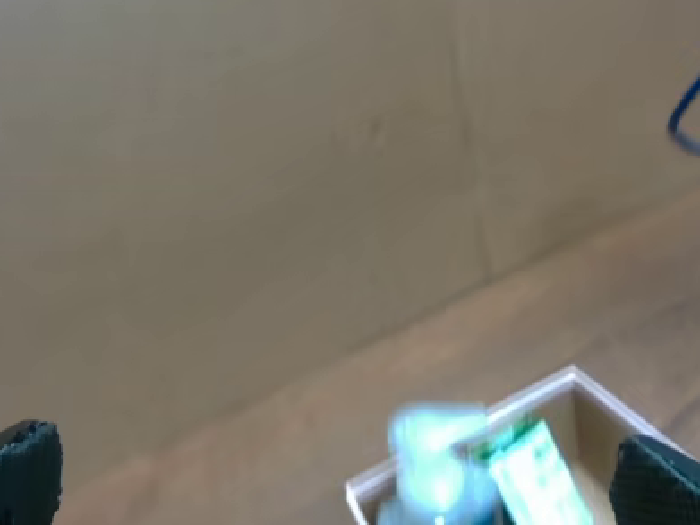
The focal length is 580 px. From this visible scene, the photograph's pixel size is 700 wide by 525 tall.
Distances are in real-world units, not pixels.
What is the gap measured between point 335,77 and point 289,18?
6.8 centimetres

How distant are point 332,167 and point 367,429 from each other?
25.7cm

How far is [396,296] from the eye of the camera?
26.18 inches

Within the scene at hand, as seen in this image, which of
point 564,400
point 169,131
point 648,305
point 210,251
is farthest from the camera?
point 648,305

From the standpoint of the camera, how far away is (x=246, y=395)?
25.11 inches

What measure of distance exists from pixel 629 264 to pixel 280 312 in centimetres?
40.5

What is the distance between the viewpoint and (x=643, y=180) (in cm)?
74.8

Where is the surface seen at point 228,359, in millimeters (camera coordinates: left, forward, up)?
(129, 612, -102)

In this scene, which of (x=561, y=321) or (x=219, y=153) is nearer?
(x=219, y=153)

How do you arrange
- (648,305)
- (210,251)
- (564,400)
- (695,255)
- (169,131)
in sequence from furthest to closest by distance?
(695,255), (648,305), (210,251), (169,131), (564,400)

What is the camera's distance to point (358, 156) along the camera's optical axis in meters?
0.577

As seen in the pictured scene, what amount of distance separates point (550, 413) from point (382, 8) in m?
0.375

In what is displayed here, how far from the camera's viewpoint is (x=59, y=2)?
0.429 m

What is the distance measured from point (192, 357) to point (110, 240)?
15.1 cm

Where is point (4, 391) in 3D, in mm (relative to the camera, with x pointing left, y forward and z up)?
(321, 530, -120)

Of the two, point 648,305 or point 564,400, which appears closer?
point 564,400

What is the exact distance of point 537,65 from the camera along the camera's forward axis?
0.619m

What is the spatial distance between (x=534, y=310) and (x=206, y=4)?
1.497 ft

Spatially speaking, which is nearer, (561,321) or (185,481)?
(185,481)

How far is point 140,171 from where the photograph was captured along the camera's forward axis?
1.642ft

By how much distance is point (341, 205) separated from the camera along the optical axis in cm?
59.1

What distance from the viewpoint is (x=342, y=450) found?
552 mm

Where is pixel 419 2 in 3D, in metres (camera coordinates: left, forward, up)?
(-0.065, 0.541, 0.243)
